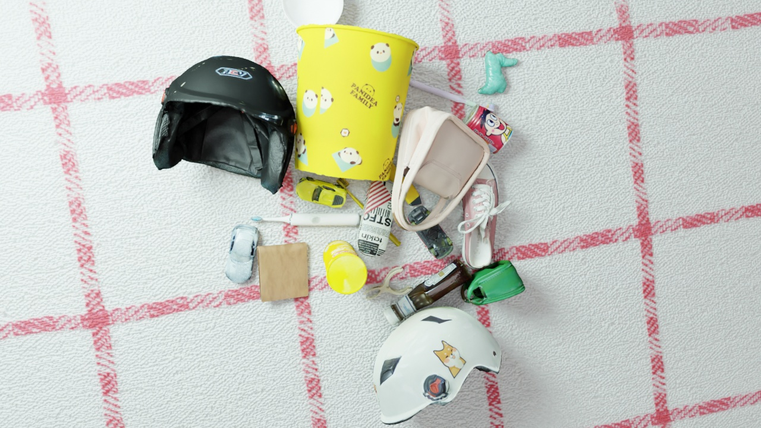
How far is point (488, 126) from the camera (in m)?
1.102
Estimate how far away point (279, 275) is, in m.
1.102
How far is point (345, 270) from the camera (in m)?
1.005
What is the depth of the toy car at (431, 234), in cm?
114.5
